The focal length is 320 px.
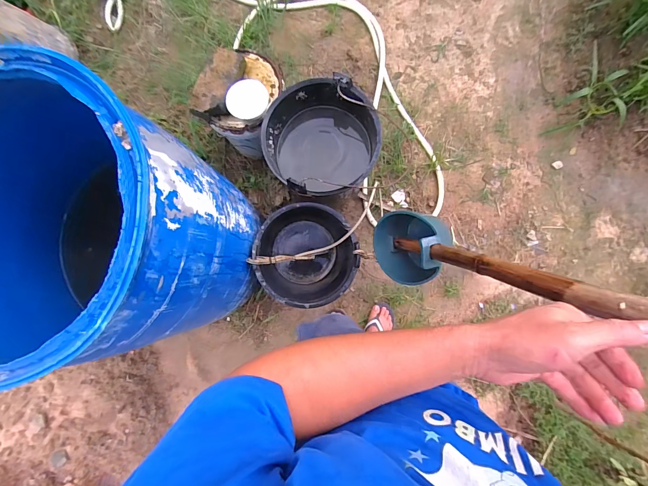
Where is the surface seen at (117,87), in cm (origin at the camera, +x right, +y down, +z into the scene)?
(-89.5, -67.3, 140.1)

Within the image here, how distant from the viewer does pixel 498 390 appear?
119.7 cm

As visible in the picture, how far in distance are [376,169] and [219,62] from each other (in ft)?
2.29

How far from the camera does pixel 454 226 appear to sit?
1351mm

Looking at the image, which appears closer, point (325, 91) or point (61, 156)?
point (61, 156)

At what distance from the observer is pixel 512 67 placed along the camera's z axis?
1417mm

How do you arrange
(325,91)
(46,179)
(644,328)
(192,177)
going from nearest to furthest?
1. (644,328)
2. (192,177)
3. (46,179)
4. (325,91)

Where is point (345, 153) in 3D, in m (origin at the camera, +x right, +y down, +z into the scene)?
(0.078, -0.333, 1.203)

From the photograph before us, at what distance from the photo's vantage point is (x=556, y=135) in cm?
136.4

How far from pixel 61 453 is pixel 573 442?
6.093 ft

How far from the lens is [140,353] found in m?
1.30

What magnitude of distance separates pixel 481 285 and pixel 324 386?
1.20 metres

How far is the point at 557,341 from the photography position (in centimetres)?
25.5

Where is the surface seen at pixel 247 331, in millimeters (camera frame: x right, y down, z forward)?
(-314, 364, 1326)

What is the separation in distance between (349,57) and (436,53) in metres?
0.38

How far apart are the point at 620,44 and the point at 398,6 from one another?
89.5 cm

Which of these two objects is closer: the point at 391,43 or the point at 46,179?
the point at 46,179

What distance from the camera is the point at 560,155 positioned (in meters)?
1.35

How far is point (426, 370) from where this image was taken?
0.30 meters

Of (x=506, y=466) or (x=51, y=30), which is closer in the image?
(x=506, y=466)

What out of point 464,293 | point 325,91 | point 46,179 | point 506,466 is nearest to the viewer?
point 506,466

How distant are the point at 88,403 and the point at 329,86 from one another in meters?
1.49

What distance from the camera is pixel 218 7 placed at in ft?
4.74
